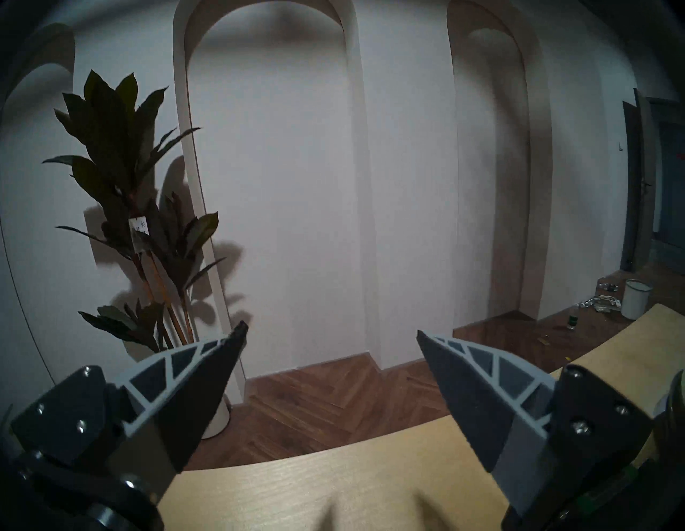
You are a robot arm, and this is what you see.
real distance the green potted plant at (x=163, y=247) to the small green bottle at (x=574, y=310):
271.7 cm.
